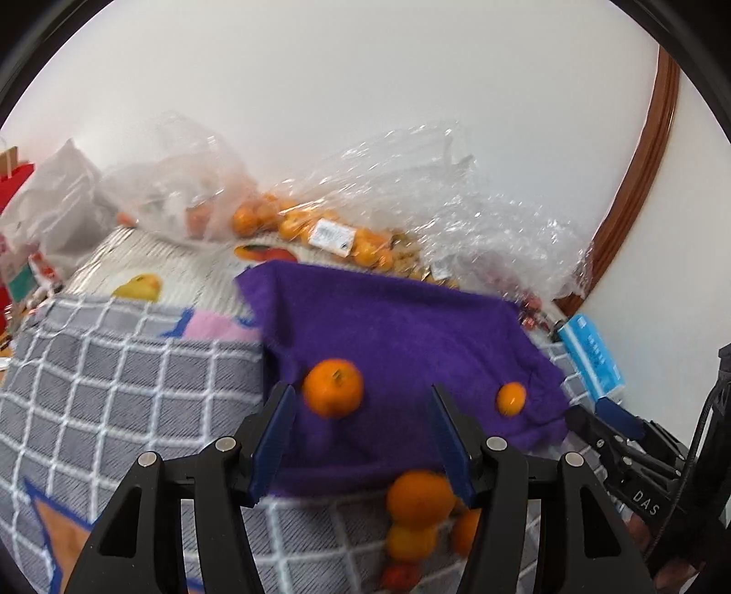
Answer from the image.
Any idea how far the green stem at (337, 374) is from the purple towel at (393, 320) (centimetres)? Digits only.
13.8

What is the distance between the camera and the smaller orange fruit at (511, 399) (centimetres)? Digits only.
24.8

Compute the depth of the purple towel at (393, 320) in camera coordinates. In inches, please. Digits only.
12.3

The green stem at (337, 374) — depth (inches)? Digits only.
7.5

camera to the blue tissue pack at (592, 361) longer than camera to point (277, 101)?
yes

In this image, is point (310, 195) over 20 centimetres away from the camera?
yes

